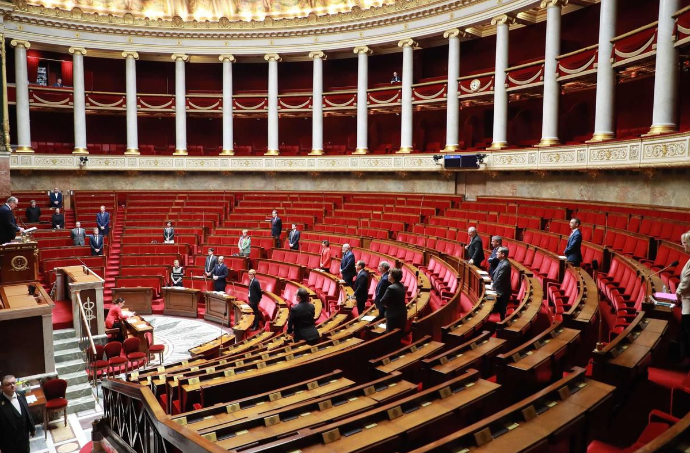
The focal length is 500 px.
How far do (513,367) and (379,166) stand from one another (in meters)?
16.4

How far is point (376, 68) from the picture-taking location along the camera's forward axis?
23691mm

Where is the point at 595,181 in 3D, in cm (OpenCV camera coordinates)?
(657, -118, 1313)

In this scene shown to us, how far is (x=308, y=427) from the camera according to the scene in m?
3.01

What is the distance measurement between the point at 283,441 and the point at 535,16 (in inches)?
738

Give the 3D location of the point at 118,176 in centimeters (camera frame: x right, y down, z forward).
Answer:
(-970, -213, 2158)

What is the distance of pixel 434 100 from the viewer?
19.4m

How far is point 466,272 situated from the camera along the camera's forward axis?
8.49 meters

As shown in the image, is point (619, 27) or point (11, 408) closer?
point (11, 408)

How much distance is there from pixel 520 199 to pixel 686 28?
6203 millimetres

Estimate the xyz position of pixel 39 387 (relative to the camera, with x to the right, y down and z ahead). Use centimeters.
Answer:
(-452, 238, 746)

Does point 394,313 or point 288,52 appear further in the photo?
point 288,52

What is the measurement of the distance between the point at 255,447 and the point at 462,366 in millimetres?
1747

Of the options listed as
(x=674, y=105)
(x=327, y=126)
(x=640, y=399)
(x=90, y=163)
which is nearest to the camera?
(x=640, y=399)

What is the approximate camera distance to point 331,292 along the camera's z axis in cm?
1010

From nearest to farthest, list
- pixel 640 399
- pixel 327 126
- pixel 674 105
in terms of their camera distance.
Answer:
pixel 640 399 → pixel 674 105 → pixel 327 126

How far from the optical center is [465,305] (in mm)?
7983

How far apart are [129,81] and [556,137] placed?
57.4ft

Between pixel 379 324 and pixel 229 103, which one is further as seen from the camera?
pixel 229 103

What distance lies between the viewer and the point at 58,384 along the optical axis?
6960 millimetres

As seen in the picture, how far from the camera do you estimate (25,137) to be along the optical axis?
20207mm

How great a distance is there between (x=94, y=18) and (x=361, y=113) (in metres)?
11.7

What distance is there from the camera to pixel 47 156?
66.4ft
